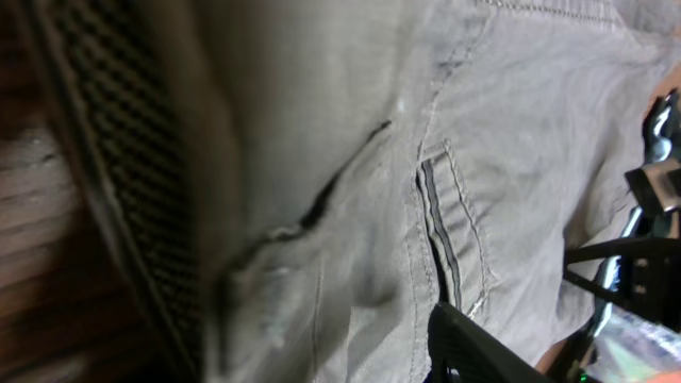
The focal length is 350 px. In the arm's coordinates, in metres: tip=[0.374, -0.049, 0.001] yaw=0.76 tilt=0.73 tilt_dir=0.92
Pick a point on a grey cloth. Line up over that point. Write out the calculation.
Grey cloth: at (408, 123)
Where the gripper would land: (304, 288)
Offset right in the image ~ 0.051 m
Offset up in the image ~ 0.045 m
Image right, in the arm's axes = (cos(yaw), sin(yaw)) = (cos(0.76), sin(0.76)) = (0.725, 0.689)
Image up, in the arm's axes = (-sin(yaw), cos(yaw)) = (-0.689, 0.725)
Move = offset right * image right + offset up * image up = 0.051 * (0.725, 0.689) + 0.045 * (-0.689, 0.725) = (0.006, 0.068) m
Goal = tip + move = (0.374, -0.049) + (0.006, 0.068) = (0.380, 0.019) m
Distance to move = sqrt(0.006**2 + 0.068**2) = 0.068 m
Lined up to begin with (within 0.02 m)? 0.068 >= 0.02, so no
